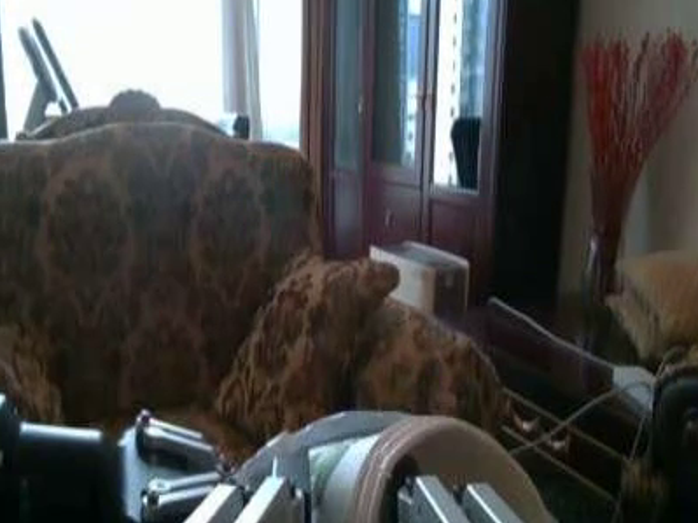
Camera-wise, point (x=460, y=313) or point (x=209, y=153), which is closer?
point (x=209, y=153)
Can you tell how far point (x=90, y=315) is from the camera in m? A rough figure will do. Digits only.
1.4
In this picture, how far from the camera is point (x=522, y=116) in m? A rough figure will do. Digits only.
2.4
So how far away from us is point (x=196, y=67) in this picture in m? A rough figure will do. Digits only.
3.6
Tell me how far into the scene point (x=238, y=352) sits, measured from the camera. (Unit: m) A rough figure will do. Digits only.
1.5
